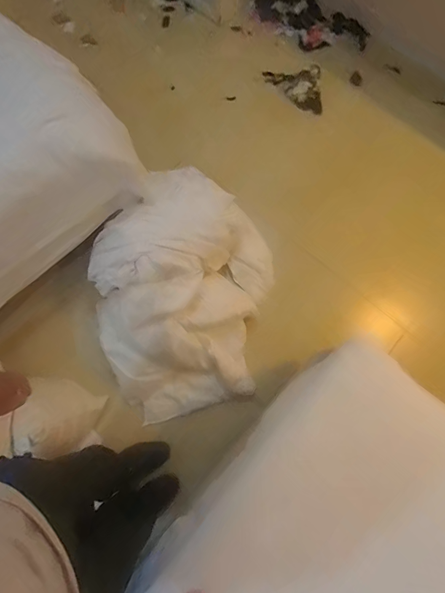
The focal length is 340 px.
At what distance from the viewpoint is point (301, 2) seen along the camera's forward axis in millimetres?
1549

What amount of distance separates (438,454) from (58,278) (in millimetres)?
1194

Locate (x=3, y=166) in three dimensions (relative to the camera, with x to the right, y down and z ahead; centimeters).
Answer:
(-53.7, -31.8, 82.5)

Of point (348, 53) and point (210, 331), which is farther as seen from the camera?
point (348, 53)

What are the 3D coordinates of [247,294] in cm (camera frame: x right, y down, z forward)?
(10.0, -0.6, 131.7)

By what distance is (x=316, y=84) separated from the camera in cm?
147.8

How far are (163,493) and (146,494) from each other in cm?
5.7

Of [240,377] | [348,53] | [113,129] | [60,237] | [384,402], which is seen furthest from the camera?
[348,53]

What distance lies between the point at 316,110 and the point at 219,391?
4.311ft

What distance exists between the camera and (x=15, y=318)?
1.163m

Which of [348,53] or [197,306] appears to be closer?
[197,306]

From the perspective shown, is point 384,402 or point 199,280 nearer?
point 384,402

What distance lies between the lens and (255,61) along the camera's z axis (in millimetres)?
1563

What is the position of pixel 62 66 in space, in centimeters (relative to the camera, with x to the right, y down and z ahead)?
(-37.2, -53.4, 77.5)

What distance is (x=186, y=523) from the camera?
0.825 meters

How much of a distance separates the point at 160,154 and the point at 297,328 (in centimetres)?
103.0

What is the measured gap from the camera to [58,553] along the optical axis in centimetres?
46.1

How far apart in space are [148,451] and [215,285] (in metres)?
0.610

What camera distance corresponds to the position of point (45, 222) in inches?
40.86

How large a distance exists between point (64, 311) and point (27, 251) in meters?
0.266

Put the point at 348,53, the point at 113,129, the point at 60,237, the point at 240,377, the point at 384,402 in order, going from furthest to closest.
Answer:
the point at 348,53, the point at 240,377, the point at 60,237, the point at 113,129, the point at 384,402

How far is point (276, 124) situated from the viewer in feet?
5.034

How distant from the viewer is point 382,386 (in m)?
0.711
